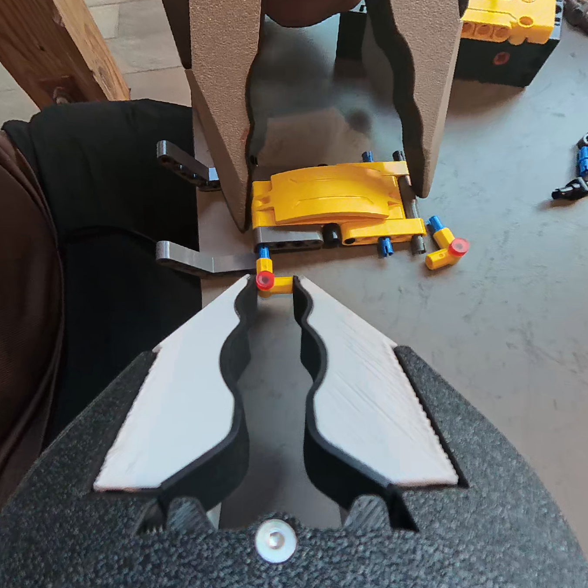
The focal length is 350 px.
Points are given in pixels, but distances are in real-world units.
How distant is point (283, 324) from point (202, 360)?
7.1 centimetres

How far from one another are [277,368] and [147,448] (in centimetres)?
8.8

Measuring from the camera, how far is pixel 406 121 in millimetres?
158

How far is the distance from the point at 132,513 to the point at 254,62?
0.147 meters

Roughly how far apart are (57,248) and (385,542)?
318mm

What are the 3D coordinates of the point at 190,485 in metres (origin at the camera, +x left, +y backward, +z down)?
(0.019, -0.061, 0.035)

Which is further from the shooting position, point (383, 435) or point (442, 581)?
point (383, 435)

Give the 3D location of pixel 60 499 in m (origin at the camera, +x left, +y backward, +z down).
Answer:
(0.040, -0.056, 0.036)

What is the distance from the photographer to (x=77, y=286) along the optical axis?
268 millimetres

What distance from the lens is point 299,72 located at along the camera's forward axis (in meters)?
0.209

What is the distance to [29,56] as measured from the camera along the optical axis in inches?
31.36

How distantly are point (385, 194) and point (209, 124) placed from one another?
0.081 meters

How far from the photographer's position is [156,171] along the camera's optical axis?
0.337 m

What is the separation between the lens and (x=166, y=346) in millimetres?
94

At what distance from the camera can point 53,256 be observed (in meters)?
0.271

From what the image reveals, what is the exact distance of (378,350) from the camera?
9.6 cm

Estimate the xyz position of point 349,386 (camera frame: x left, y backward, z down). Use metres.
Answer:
(-0.013, -0.083, 0.023)

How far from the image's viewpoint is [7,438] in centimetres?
21.6
